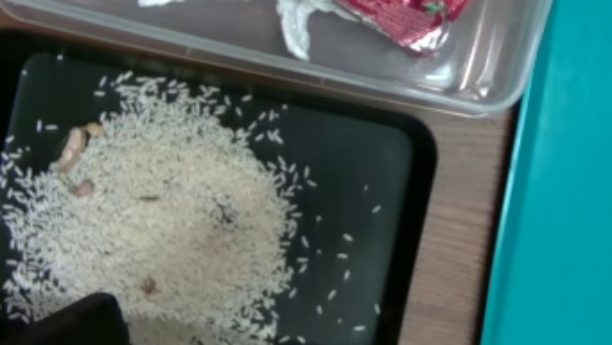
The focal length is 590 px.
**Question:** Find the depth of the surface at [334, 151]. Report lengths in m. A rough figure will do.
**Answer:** 0.38 m or so.

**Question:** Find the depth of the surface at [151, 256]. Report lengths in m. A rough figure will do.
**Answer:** 0.39 m or so.

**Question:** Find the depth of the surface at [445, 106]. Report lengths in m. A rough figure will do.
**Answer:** 0.31 m or so.

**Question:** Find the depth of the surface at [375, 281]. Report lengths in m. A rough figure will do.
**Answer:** 0.38 m or so.

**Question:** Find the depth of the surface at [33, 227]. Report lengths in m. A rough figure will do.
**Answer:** 0.39 m or so.

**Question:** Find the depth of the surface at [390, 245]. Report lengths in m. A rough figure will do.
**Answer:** 0.38 m or so.

